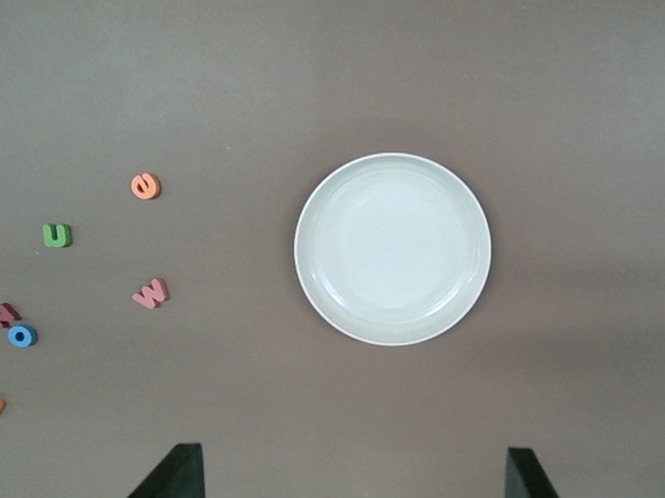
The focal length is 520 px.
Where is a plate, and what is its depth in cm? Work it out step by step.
Position in the image: (391, 233)
Endpoints: (294, 249), (490, 249)
Size in pixels = 490 - 294 = 196 px
Real size: about 19.7 cm
Depth = focal length * real size / size in pixels = 520 * 19.7 / 196 = 52.3 cm
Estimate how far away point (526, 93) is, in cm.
50.6
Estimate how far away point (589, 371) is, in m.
0.570
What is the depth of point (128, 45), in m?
0.501
